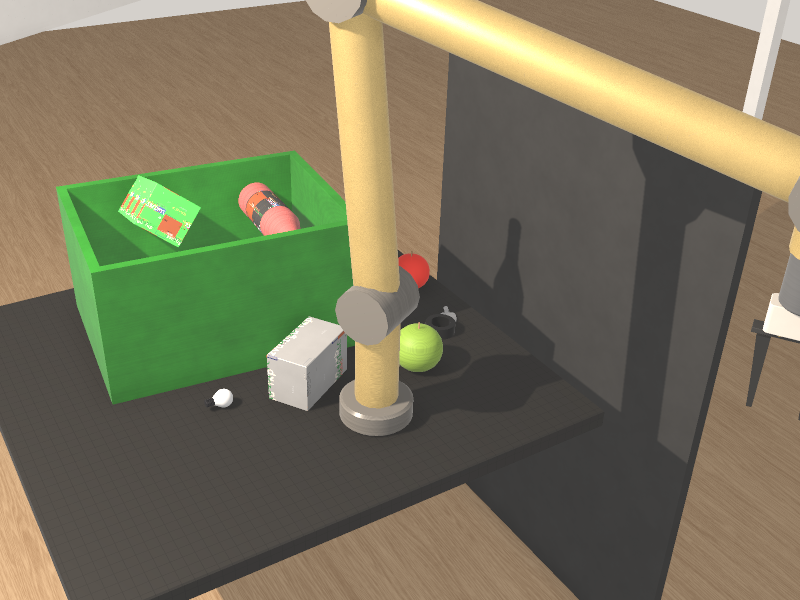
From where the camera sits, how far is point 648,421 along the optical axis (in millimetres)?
1628

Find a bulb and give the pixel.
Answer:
(220, 399)

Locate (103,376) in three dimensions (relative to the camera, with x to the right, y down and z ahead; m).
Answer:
(-0.445, 0.115, 1.405)

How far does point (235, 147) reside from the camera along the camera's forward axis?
4021 mm

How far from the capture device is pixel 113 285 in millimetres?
1272

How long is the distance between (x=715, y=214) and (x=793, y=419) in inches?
52.82

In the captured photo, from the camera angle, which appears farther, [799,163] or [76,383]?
[76,383]

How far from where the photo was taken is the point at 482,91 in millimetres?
1794

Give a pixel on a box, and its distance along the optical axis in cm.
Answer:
(159, 210), 134.4 cm

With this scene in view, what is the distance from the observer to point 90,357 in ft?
4.799

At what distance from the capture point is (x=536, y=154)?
1703mm

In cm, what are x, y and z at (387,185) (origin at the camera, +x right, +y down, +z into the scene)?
(-1.5, -14.2, 116.2)

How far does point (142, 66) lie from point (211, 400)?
157.40 inches

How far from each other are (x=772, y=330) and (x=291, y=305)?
0.705 m

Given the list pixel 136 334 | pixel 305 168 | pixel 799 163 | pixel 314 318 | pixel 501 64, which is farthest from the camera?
pixel 305 168

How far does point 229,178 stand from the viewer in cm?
158.8

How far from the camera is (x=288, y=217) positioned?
4.877 feet

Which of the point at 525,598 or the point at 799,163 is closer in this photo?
the point at 799,163

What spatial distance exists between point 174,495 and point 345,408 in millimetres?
261
